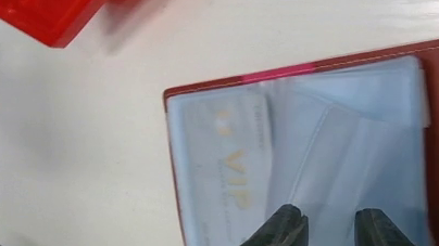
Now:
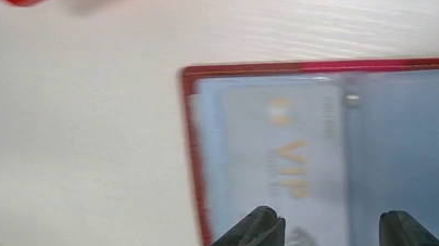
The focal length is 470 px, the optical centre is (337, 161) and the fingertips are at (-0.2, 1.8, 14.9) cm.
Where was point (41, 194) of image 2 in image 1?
[98, 205]
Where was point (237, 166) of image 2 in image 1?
[198, 177]
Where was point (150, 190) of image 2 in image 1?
[152, 201]
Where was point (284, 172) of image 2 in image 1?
[231, 182]
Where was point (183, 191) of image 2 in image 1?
[172, 202]
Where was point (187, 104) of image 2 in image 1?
[167, 122]
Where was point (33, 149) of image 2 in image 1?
[93, 167]
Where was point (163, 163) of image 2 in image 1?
[158, 176]
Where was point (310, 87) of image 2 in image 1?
[242, 97]
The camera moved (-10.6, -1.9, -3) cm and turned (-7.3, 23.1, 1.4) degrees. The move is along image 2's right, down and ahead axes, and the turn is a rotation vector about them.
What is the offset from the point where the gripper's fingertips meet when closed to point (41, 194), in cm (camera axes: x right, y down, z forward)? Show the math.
Match in image 1: (98, 205)
Lens distortion: small
With the camera's turn undone = (98, 205) rotated by (7.3, -23.1, -1.4) degrees = (-220, 160)
Parallax in x = -220 - 41 = -261 px
Pixels from centre = -220 - 337 = -557 px
Depth = (focal length * move right - pixels from centre * move ahead) / parallax = (470 * (-10.6) - (-557) * (-3)) / (-261) = (-4982 - 1671) / (-261) = -6653 / (-261) = 25.5 cm
Right of the camera = (x - centre x) * depth / focal length = (41 - 337) * 25.5 / 470 = -16.1 cm
Down from the camera = (y - centre y) * depth / focal length = (194 - 161) * 25.5 / 470 = 1.8 cm
From the fingertips = (right, down, depth) - fingertips = (-16.1, 1.8, 25.5) - (-0.2, 1.8, 14.9) = (-15.9, 0.0, 10.6) cm
Between the fingers? no
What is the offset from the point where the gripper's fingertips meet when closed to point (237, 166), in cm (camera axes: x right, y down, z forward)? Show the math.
Match in image 1: (198, 177)
Lens distortion: small
With the camera's turn undone = (198, 177) rotated by (7.3, -23.1, -1.4) degrees = (-53, 120)
Parallax in x = -53 - 237 = -290 px
Pixels from centre = -53 - 337 = -390 px
Depth = (focal length * move right - pixels from centre * move ahead) / parallax = (470 * (-10.6) - (-390) * (-3)) / (-290) = (-4982 - 1170) / (-290) = -6152 / (-290) = 21.2 cm
Right of the camera = (x - centre x) * depth / focal length = (237 - 337) * 21.2 / 470 = -4.5 cm
Down from the camera = (y - centre y) * depth / focal length = (166 - 161) * 21.2 / 470 = 0.2 cm
From the fingertips = (right, down, depth) - fingertips = (-4.5, 0.2, 21.2) - (-0.2, 1.8, 14.9) = (-4.3, -1.6, 6.3) cm
Between the fingers? no
